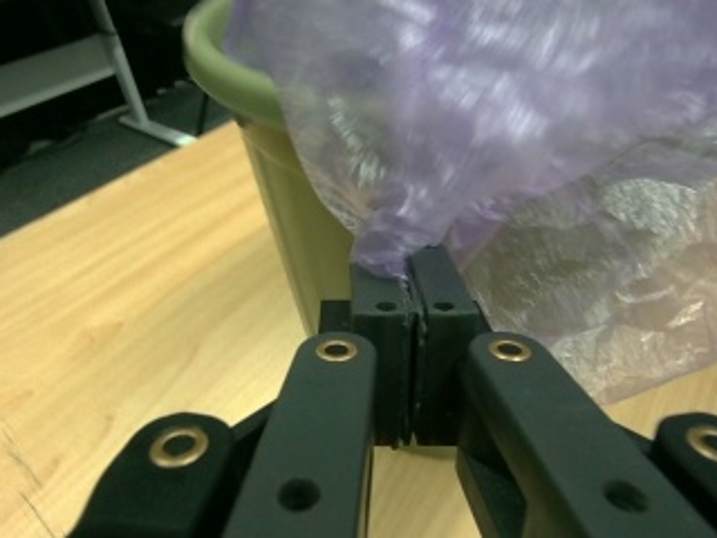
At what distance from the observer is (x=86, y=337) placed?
32.9 cm

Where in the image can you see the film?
(552, 169)

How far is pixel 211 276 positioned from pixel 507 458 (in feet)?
1.099

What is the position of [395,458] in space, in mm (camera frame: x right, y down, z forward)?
(19, 99, 254)

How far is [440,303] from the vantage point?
8.4cm

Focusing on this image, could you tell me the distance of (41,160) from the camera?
1.872 meters

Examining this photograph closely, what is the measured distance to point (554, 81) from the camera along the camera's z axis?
0.357 ft

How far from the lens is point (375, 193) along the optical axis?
0.104 metres

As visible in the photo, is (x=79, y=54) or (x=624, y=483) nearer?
(x=624, y=483)

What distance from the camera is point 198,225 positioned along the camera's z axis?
422 millimetres

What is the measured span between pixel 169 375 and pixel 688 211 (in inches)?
11.10

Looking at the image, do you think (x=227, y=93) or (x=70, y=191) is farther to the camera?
(x=70, y=191)

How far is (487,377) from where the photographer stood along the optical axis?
0.224 ft

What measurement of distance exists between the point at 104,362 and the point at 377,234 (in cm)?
27.9

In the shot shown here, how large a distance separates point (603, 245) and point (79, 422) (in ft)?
0.954

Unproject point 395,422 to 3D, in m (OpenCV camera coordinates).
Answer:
(0.007, 0.027, 0.087)

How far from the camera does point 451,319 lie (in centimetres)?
8.1
